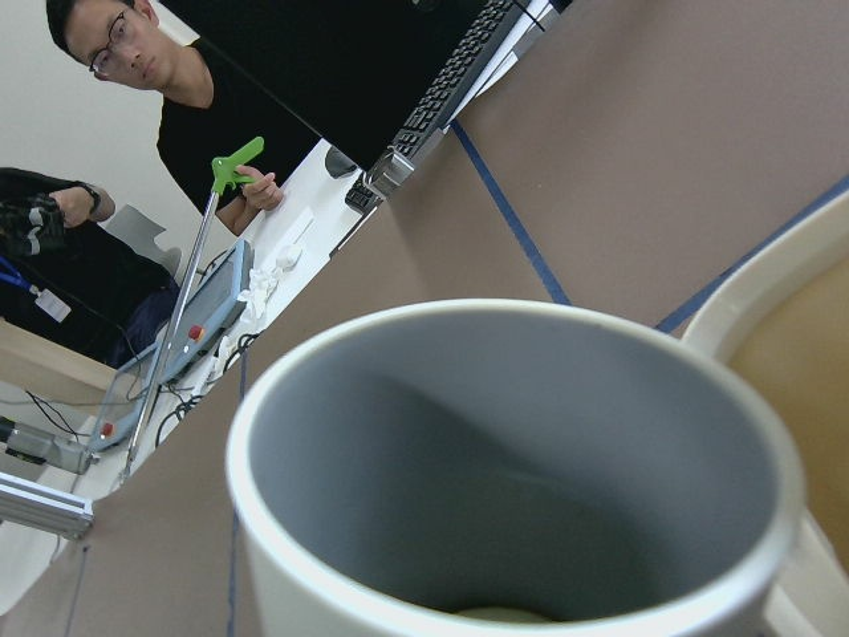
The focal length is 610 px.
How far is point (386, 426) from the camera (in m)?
0.125
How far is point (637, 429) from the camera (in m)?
0.122
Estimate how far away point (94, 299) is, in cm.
177.2
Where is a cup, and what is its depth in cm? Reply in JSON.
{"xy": [470, 467], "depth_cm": 13.5}
